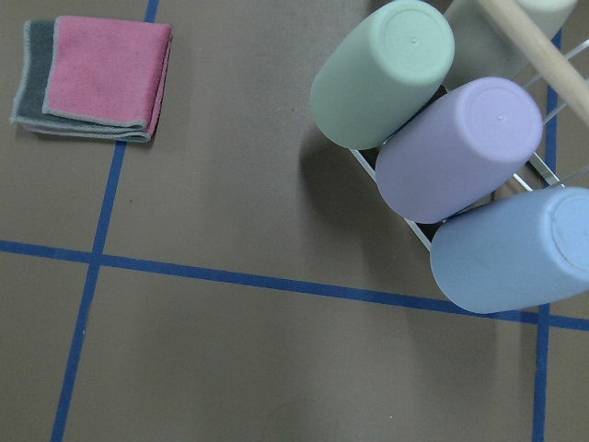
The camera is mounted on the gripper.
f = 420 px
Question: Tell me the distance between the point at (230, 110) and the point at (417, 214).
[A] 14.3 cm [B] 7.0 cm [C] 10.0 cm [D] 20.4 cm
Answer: D

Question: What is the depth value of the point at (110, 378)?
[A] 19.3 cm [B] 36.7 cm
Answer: B

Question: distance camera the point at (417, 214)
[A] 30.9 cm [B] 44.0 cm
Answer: A

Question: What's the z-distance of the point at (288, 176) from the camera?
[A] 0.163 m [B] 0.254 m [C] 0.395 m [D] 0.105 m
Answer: C

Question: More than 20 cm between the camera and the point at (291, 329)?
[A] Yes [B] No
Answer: A

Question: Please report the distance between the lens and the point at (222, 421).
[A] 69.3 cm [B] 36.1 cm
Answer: B

